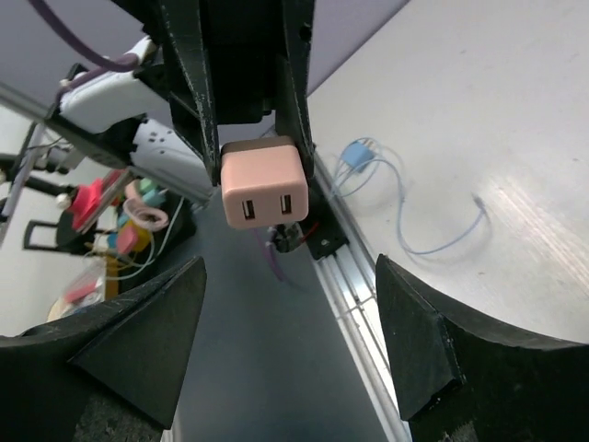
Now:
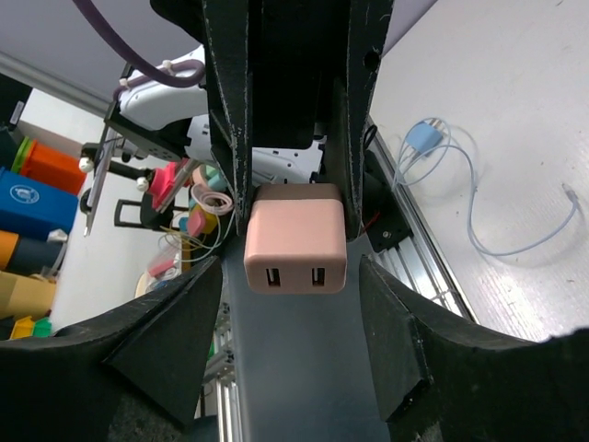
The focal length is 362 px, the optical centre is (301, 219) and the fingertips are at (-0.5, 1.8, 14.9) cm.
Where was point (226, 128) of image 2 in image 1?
[189, 98]
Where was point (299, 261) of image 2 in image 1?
[269, 189]
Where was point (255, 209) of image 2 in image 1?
[225, 159]
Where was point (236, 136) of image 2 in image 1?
[201, 101]
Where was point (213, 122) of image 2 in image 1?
[173, 101]
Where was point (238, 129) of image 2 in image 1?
[202, 95]
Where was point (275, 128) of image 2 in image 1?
[230, 104]
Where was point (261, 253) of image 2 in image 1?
[237, 188]
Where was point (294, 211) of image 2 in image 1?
[259, 156]
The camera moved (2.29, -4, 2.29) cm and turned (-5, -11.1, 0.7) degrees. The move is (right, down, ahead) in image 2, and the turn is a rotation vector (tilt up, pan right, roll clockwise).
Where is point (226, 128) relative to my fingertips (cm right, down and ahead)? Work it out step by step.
Same point in image 1: (189, 98)
Lens distortion: small
With the camera's turn undone = (189, 98) rotated by (5, 11.1, -0.7) degrees = (258, 68)
Disparity in y = 68 - 128 = -60 px
Pixels from centre = 68 - 219 = -151 px
Depth = (focal length × move down - pixels from centre × move ahead) / disparity = (362 × (-4) - (-151) × 2.29) / (-60) = (-1448 - (-345.79)) / (-60) = -1102.21 / (-60) = 18.4 cm
Right of the camera = (x - centre x) × depth / focal length = (226 - 301) × 18.4 / 362 = -3.8 cm
Down from the camera = (y - centre y) × depth / focal length = (128 - 219) × 18.4 / 362 = -4.6 cm
From the fingertips = (right, down, depth) - fingertips = (-3.8, -4.6, 18.4) - (-0.5, 1.8, 14.9) = (-3.3, -6.4, 3.5) cm
Would the fingertips close on that exact spot? no
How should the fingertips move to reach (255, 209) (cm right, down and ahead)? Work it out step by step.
Same point in image 1: (225, 159)
Lens distortion: small
With the camera's turn undone = (225, 159) rotated by (5, 11.1, -0.7) degrees = (295, 128)
Disparity in y = 128 - 209 = -81 px
Pixels from centre = 128 - 219 = -91 px
Depth = (focal length × move down - pixels from centre × move ahead) / disparity = (362 × (-4) - (-91) × 2.29) / (-81) = (-1448 - (-208.39)) / (-81) = -1239.61 / (-81) = 15.3 cm
Right of the camera = (x - centre x) × depth / focal length = (255 - 301) × 15.3 / 362 = -1.9 cm
Down from the camera = (y - centre y) × depth / focal length = (209 - 219) × 15.3 / 362 = -0.4 cm
From the fingertips = (right, down, depth) - fingertips = (-1.9, -0.4, 15.3) - (-0.5, 1.8, 14.9) = (-1.4, -2.2, 0.4) cm
Would the fingertips close on that exact spot? no
